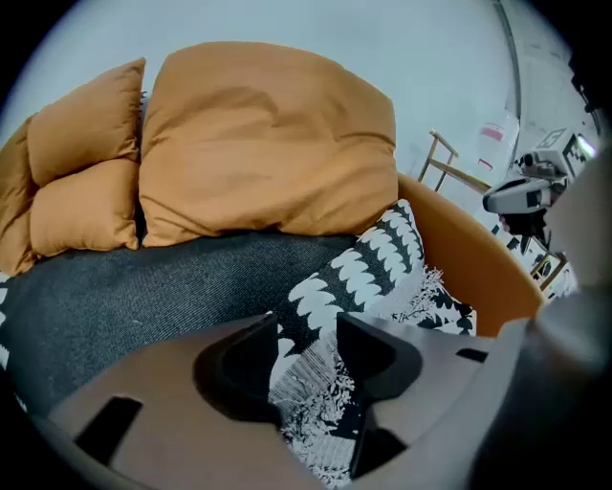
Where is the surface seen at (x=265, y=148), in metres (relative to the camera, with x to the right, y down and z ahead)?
(-0.057, -0.134, 0.176)

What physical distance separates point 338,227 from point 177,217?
25.9 cm

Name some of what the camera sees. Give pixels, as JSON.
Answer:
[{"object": "fringe", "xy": [306, 384]}]

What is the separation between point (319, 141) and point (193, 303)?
0.908ft

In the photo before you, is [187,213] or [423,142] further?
[423,142]

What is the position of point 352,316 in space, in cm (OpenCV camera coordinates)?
(2.9, 4.5, 8.3)

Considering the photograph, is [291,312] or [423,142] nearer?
[291,312]

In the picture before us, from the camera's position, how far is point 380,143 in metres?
0.24

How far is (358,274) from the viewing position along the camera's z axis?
0.566 ft

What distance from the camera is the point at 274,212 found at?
0.20 meters

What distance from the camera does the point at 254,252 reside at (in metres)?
0.19

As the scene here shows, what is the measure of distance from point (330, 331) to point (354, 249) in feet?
0.38

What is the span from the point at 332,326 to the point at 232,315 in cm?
9.8

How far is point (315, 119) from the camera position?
18.1 cm

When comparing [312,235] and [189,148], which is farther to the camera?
[312,235]

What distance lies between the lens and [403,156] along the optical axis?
526 millimetres

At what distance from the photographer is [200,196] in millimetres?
159

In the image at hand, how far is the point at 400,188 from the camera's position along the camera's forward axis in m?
0.35
